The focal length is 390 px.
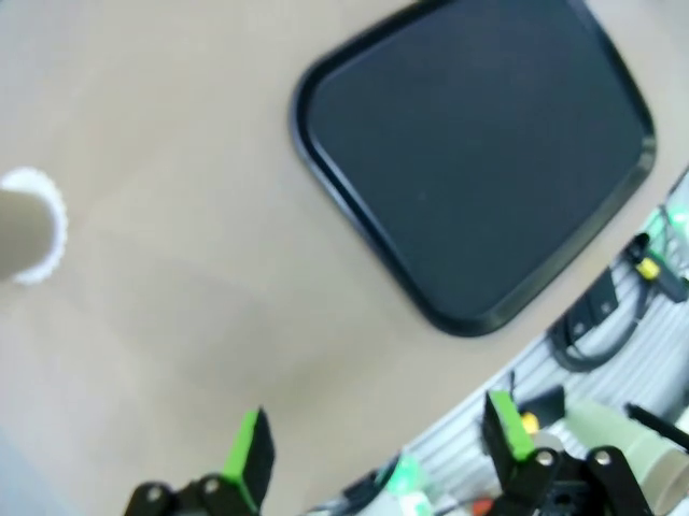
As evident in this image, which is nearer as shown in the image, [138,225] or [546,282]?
[138,225]

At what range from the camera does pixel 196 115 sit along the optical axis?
267mm

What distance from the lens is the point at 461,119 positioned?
0.29 meters

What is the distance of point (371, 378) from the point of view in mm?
324

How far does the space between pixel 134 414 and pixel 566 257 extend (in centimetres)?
41.8

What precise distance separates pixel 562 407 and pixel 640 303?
0.22m

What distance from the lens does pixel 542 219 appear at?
1.038 ft

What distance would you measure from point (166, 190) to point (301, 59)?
14.3cm

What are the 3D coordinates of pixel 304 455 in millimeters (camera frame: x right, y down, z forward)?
(-38, 174, 328)

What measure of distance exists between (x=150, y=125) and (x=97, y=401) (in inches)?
9.70

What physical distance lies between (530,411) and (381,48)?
1.721ft

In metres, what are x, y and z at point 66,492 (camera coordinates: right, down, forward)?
(-0.315, 0.258, 0.304)

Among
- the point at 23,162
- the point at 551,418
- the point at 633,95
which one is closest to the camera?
the point at 23,162

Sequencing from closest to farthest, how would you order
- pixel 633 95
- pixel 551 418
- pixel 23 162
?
pixel 23 162 → pixel 633 95 → pixel 551 418

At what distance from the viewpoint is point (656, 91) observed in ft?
1.04

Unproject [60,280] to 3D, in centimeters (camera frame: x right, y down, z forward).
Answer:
(-24.1, 1.3, 27.1)

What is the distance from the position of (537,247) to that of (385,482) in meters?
0.37

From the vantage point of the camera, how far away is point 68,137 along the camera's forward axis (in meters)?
0.25

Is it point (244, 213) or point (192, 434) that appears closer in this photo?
point (244, 213)

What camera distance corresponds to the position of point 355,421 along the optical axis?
329mm

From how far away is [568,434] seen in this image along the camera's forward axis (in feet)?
1.76

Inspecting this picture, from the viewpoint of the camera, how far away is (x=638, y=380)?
564mm

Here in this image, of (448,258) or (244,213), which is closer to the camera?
(244,213)
